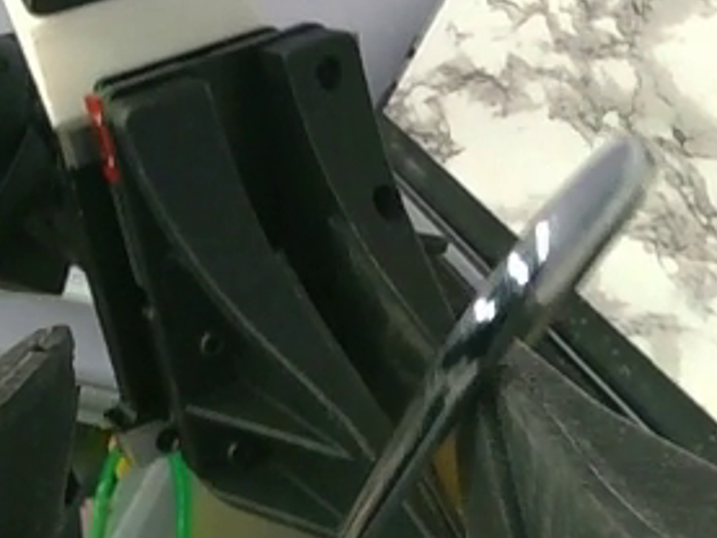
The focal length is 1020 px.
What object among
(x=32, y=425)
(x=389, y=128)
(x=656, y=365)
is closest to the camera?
(x=32, y=425)

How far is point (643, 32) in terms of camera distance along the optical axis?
585 millimetres

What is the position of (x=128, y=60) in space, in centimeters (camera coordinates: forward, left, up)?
(22.6, 5.2, 4.7)

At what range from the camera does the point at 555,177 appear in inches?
24.11

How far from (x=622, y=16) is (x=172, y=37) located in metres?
0.43

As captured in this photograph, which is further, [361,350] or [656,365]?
[656,365]

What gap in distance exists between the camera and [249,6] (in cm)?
24.1

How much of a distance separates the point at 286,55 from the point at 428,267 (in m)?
0.06

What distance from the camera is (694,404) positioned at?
495 mm

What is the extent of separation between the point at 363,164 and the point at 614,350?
0.35 meters

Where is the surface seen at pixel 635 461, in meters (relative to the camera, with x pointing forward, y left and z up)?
(0.094, -0.025, -0.017)

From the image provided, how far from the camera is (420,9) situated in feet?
2.69

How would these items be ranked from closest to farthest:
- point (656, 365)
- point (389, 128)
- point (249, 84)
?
1. point (249, 84)
2. point (656, 365)
3. point (389, 128)

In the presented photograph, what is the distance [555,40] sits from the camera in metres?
0.65

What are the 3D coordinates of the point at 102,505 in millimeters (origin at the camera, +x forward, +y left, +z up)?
(995, 252, -231)

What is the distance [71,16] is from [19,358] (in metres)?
0.11

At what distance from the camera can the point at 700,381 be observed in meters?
0.49

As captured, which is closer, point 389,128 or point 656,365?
point 656,365

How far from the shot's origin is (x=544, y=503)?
3.64 inches

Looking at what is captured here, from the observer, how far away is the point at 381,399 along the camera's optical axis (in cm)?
22.6

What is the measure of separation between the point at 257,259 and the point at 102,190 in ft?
0.14

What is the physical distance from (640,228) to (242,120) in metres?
0.36
